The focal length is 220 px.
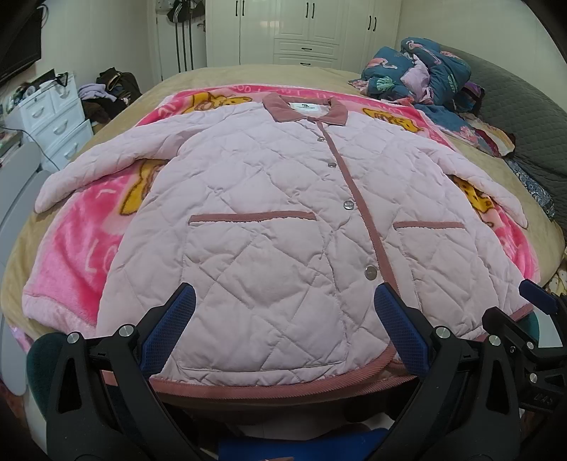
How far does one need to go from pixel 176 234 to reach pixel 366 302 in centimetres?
21.0

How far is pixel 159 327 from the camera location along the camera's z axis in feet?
0.23

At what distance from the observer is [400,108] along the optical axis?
769 mm

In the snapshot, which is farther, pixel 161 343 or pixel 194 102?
pixel 194 102

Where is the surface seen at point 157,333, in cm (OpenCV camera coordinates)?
(-4.9, 4.2, 6.6)

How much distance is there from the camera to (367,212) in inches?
10.64

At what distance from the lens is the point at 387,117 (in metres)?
0.64

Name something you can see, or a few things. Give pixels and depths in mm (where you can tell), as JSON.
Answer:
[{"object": "pale pink quilted jacket", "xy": [269, 199], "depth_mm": 267}, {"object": "bright pink cartoon blanket", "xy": [92, 227]}]

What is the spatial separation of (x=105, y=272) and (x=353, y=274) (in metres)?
0.30

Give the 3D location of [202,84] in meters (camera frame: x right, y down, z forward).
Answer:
(-0.409, -0.713, 0.877)

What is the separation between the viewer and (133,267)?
0.19 m

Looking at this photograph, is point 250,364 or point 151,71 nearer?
point 250,364

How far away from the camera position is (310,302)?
185 millimetres

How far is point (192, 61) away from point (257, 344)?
3572mm

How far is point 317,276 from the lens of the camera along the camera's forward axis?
201mm

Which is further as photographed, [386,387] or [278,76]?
[278,76]

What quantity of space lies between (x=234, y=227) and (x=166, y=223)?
87 millimetres

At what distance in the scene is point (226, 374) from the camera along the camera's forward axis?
14.7cm
